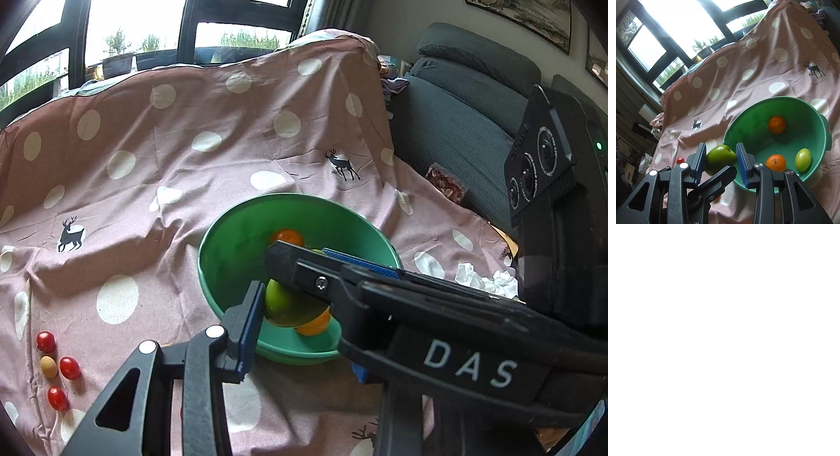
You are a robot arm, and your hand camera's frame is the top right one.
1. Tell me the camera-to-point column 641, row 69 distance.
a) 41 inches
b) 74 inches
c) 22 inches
a)
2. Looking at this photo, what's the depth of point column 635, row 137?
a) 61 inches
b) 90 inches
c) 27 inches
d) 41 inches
a)
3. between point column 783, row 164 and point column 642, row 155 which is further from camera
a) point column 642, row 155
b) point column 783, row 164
a)
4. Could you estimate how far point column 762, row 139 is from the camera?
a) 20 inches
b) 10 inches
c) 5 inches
b)
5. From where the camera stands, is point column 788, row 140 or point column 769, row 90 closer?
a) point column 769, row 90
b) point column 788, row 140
b)
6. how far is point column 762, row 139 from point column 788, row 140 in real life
3 inches
